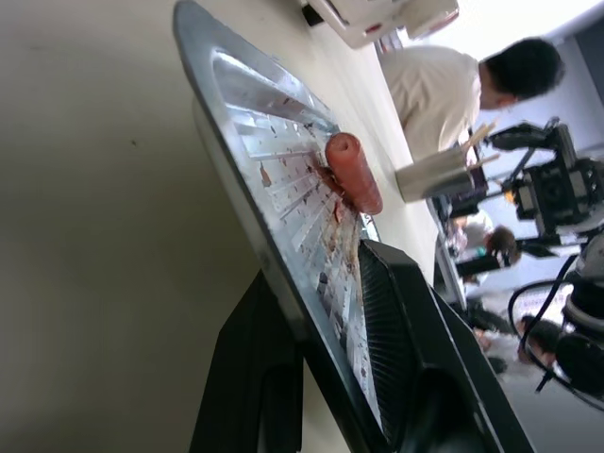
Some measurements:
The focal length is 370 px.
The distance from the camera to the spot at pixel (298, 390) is 2.4 inches.
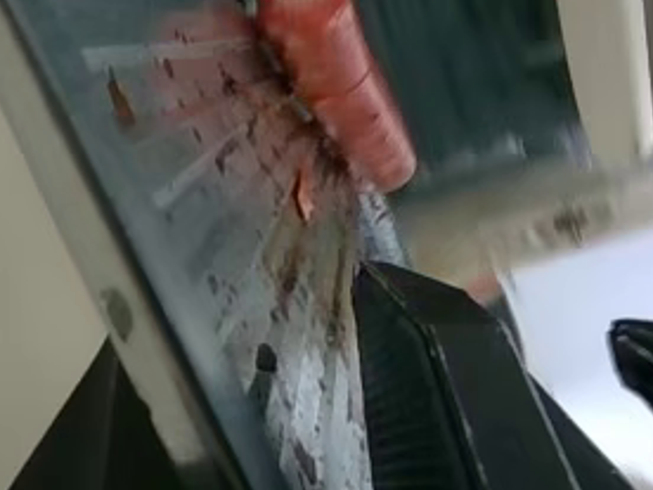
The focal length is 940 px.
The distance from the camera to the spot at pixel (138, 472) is 2.6 inches.
